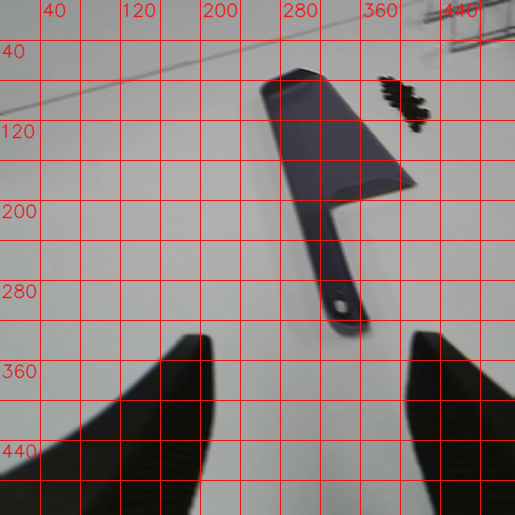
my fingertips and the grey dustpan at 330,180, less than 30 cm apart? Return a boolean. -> False
